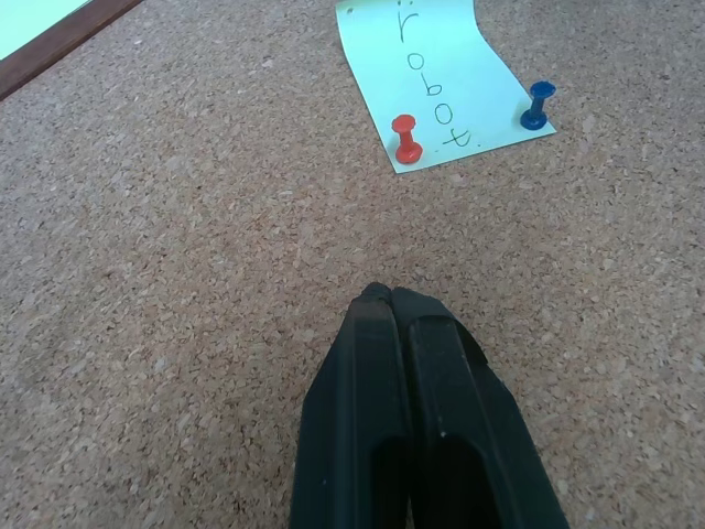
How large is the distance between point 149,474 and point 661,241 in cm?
13.4

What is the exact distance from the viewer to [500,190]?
12.1 cm

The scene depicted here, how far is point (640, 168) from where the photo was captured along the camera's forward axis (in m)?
0.121

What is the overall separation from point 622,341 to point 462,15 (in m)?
0.132

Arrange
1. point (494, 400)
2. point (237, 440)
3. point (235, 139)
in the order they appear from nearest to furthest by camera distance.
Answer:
point (494, 400), point (237, 440), point (235, 139)

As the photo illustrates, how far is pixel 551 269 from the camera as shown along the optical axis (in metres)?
0.107

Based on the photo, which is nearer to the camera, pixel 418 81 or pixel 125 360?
pixel 125 360

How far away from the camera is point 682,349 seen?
0.313 feet

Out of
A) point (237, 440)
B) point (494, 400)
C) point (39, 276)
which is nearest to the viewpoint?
point (494, 400)

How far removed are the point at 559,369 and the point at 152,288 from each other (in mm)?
102

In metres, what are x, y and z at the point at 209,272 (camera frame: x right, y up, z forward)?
(-0.037, -0.001, 0.115)

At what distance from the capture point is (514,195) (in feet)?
0.393

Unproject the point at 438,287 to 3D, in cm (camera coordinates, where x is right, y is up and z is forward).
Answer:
(2.2, -0.4, 10.7)

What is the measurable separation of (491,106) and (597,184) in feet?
0.137

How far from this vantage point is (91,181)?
0.134 meters

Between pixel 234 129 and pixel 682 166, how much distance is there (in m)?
0.135

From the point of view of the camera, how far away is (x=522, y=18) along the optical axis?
6.31 inches

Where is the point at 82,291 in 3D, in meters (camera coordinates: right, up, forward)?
(-0.072, -0.006, 0.115)

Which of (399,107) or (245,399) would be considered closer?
(245,399)

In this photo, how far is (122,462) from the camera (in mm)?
93

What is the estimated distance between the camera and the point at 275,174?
0.130 meters
